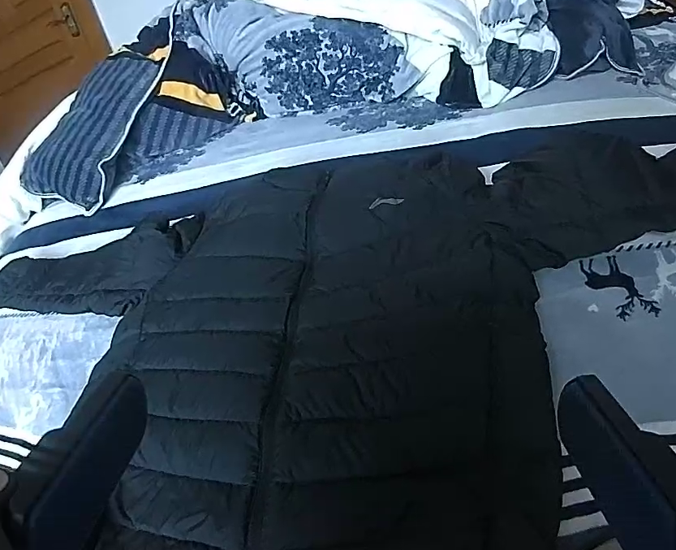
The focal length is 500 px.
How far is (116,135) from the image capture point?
1039 millimetres

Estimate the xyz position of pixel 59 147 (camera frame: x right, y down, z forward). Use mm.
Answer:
(-685, -297, 1058)

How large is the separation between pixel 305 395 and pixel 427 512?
16.2cm

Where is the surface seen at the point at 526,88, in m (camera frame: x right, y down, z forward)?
(0.372, -0.360, 0.883)

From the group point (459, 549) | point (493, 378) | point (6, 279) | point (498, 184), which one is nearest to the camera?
point (459, 549)

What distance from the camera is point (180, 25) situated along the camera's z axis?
110.6cm

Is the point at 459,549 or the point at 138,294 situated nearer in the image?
the point at 459,549

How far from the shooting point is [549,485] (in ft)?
1.126

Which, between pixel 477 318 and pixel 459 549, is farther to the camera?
pixel 477 318

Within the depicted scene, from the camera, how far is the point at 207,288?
0.626m

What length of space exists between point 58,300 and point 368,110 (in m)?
0.714

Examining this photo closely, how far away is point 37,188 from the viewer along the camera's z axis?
110.0 centimetres

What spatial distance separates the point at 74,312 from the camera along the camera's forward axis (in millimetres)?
729

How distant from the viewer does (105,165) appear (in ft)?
3.421

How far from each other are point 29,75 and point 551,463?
2705mm

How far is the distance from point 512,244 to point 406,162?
0.748 feet

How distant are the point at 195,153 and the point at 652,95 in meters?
0.990

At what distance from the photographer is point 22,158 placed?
1125mm

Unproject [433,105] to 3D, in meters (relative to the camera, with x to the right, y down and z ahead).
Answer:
(0.193, -0.338, 0.948)

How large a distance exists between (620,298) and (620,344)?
0.065 m

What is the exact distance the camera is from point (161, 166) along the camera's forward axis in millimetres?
1093

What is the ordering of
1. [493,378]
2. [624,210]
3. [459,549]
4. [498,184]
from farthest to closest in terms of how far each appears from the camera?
[498,184]
[624,210]
[493,378]
[459,549]

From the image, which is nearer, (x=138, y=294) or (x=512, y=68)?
(x=138, y=294)
